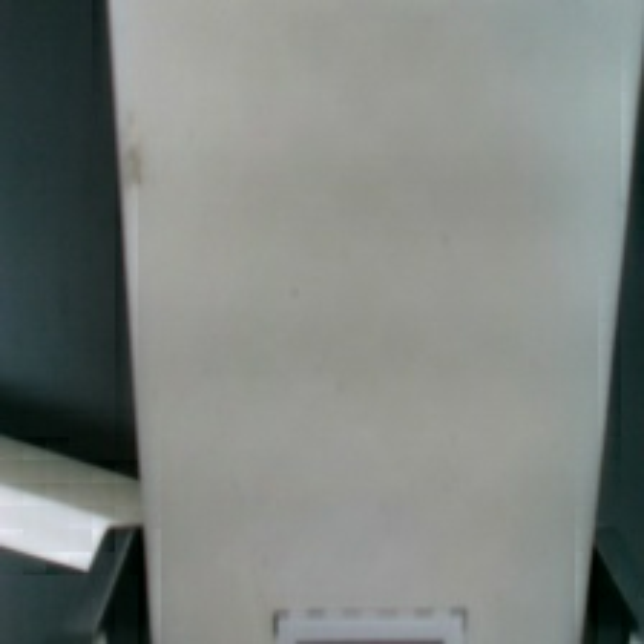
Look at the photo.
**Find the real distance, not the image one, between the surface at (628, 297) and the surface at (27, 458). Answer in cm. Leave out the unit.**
36.0

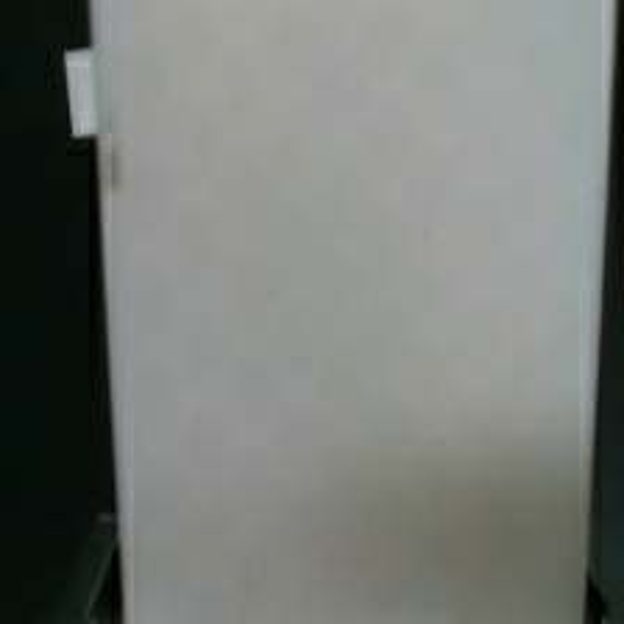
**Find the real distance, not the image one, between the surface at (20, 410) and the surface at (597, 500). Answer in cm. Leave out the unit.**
31.3

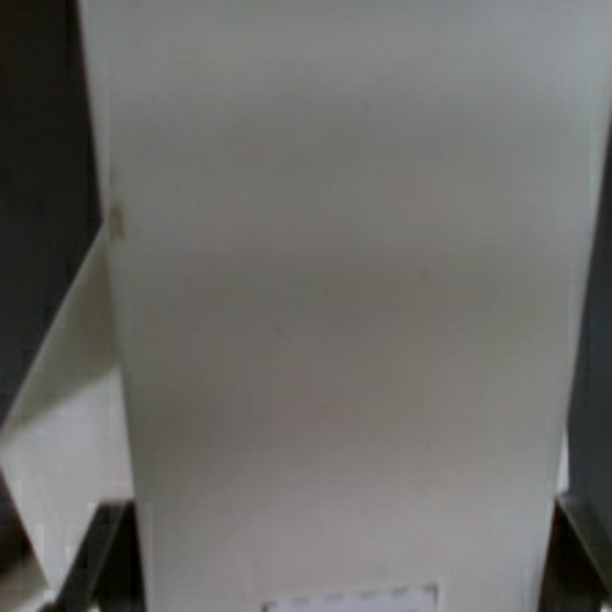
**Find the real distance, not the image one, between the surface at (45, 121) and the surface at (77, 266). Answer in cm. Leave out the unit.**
4.1

